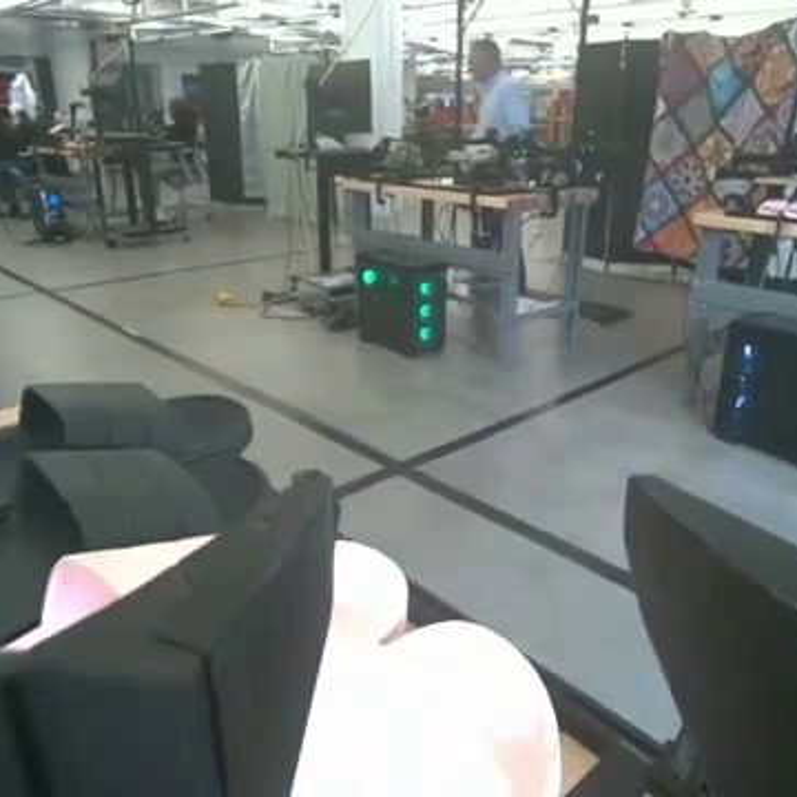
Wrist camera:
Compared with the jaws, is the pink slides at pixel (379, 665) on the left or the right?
left

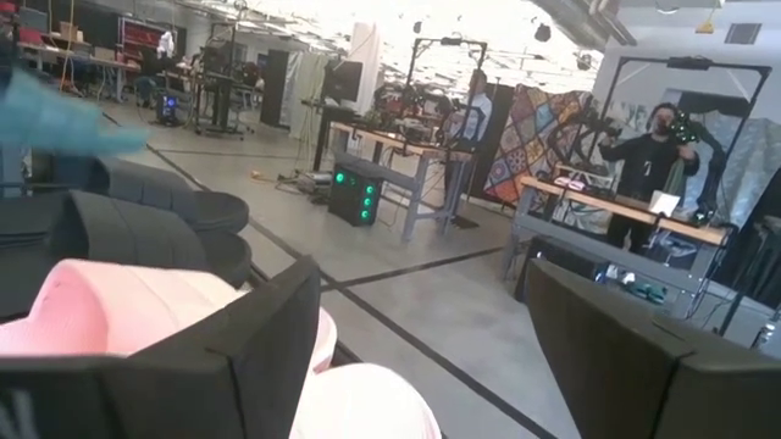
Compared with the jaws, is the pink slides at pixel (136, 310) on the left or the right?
left

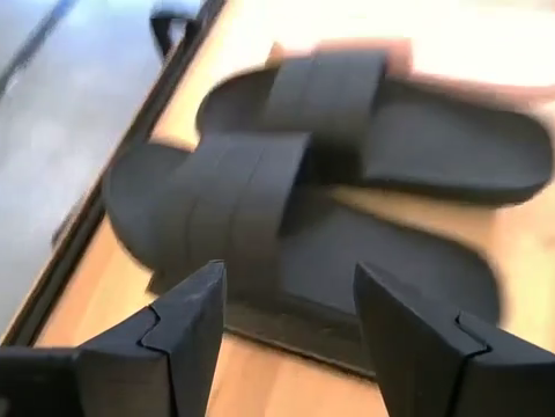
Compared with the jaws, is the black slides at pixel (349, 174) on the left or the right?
right

